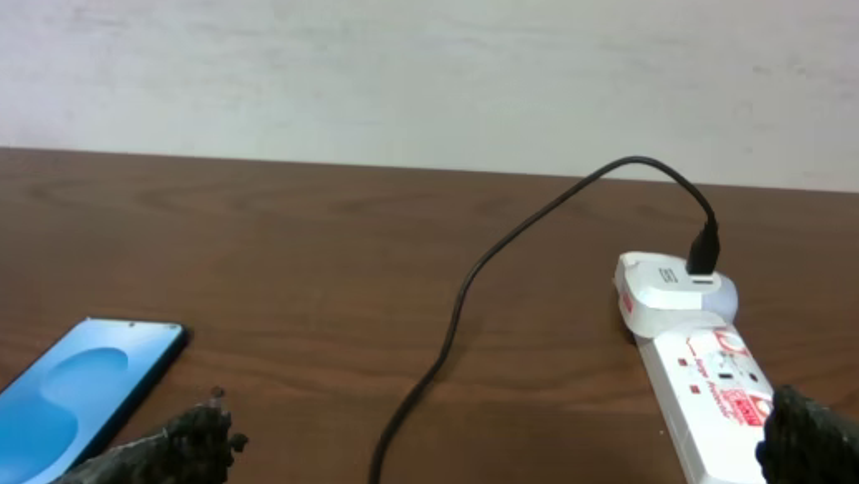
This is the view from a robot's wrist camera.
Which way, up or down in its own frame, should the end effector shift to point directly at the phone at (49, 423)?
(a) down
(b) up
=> a
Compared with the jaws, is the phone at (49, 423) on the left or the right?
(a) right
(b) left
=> b
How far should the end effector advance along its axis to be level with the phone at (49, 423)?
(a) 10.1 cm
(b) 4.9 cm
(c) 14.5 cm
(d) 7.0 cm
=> c
